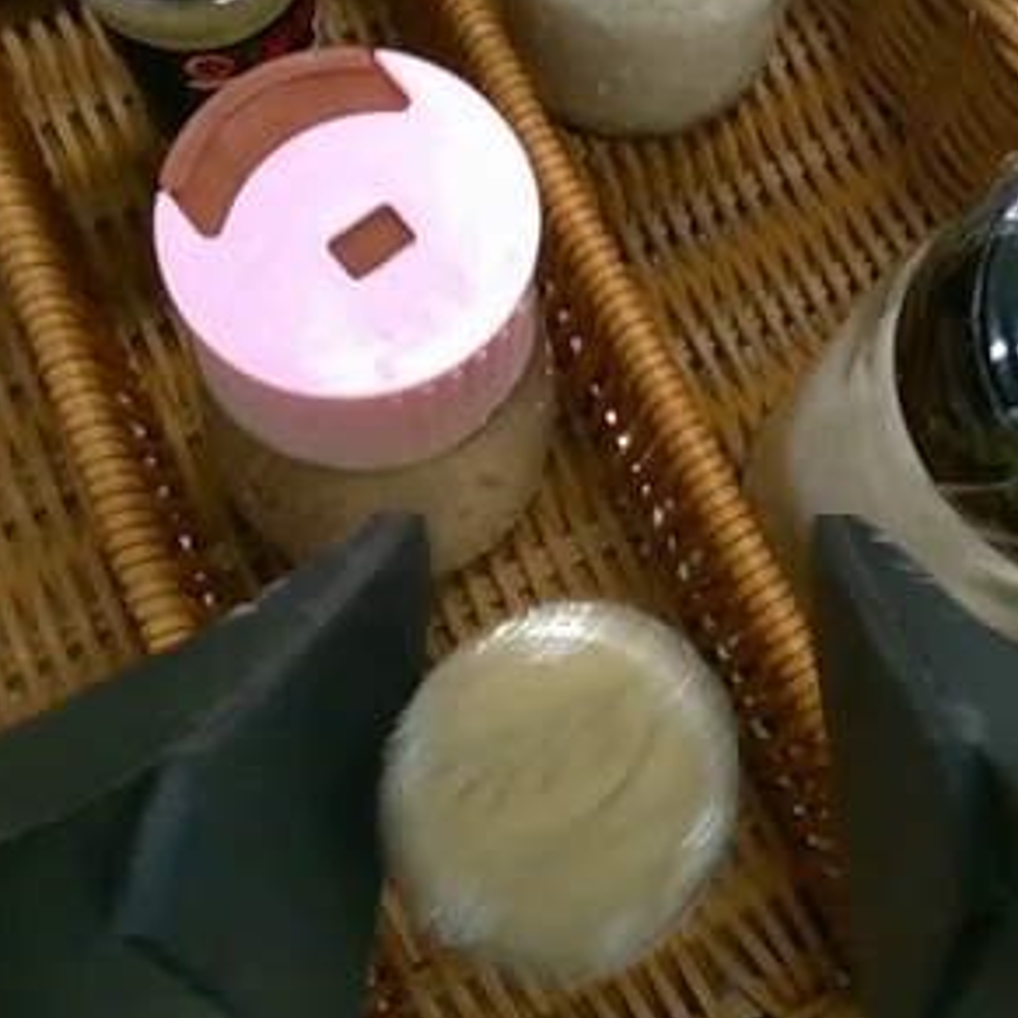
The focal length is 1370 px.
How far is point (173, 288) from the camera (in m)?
0.16
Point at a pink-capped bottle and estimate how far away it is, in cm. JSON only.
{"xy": [351, 208], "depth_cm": 16.6}
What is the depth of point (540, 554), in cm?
26.5
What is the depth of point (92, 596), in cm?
25.4
